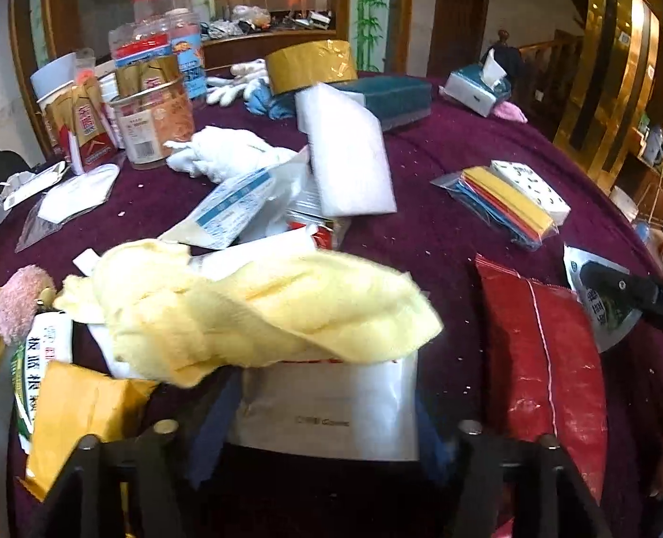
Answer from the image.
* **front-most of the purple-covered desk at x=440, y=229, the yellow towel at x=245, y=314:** The yellow towel.
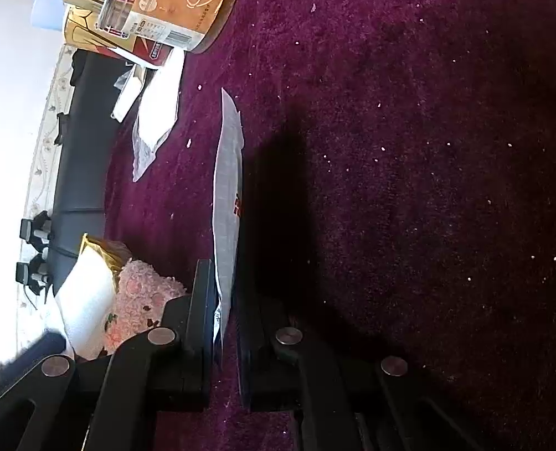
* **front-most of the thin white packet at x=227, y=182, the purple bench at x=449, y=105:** The purple bench.
